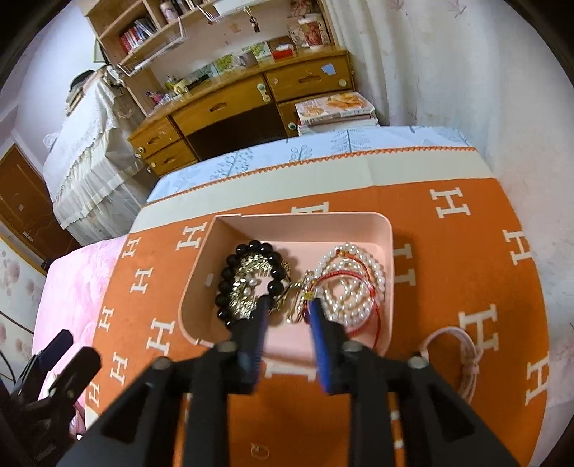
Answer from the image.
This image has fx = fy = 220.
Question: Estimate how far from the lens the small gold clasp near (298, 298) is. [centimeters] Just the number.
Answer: 20

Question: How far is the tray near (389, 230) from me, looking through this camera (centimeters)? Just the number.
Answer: 16

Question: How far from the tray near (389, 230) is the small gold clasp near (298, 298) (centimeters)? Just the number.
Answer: 10

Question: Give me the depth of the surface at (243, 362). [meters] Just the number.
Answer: 0.07

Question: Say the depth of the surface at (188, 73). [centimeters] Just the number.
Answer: 100

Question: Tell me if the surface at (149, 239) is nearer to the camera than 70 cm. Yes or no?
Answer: Yes.

